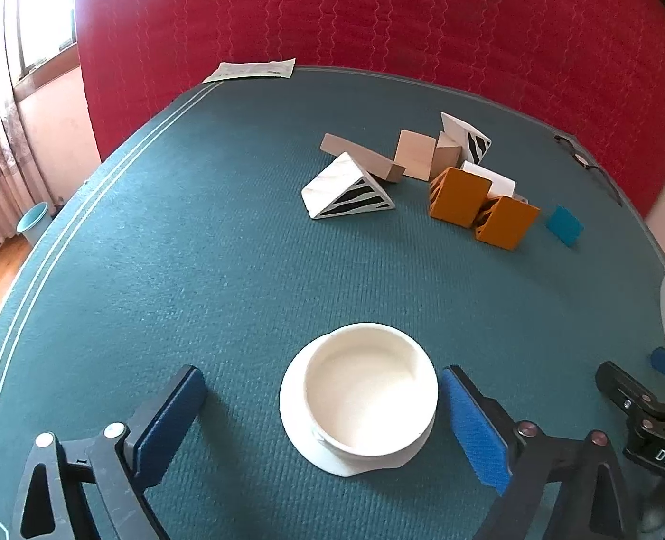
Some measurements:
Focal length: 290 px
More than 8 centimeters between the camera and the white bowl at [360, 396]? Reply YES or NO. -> YES
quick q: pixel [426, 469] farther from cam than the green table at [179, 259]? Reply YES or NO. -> NO
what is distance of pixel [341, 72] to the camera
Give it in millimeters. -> About 424 millimeters
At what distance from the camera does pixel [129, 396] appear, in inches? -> About 4.1 inches
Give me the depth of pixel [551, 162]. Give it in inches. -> About 12.2 inches
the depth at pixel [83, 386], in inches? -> About 4.0 inches
